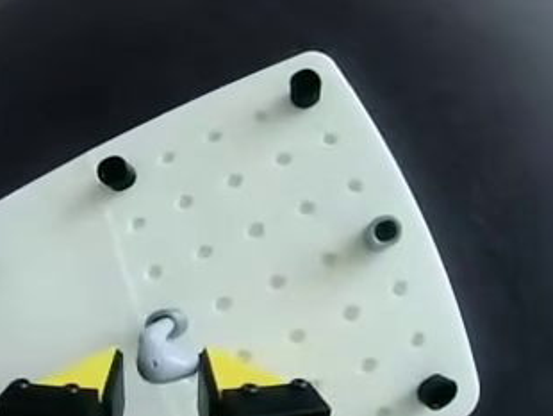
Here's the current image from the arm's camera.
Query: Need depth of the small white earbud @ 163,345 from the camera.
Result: 10.0 centimetres
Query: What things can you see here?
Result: A white board with small dimples, black pegs, a grey ring, a pale curved piece and gripper jaws
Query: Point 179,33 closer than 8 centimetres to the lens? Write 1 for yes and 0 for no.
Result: 0
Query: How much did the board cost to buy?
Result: Can't tell from the photo
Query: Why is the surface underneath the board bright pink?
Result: It isn't pink; the surface under the board is dark, close to black.
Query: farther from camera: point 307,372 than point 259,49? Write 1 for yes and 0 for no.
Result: 0
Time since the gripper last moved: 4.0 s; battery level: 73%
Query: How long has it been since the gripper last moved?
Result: 4.0 s
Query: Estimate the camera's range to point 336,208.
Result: 13.8 centimetres
